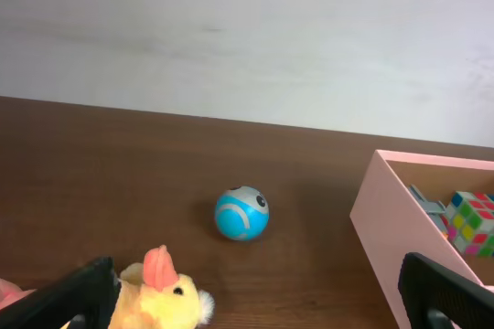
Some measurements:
**How far sideways must you move the gripper to be aligned with the multicoloured cube? (Unit: cm)**
26 to the right

**How far left/right must the TCP travel to sit in line with the blue-striped ball? (Unit: cm)**
2 to the left

**How far forward of the tool tip is the multicoloured cube, along the tool axis? (Unit: cm) Just the number.**
20

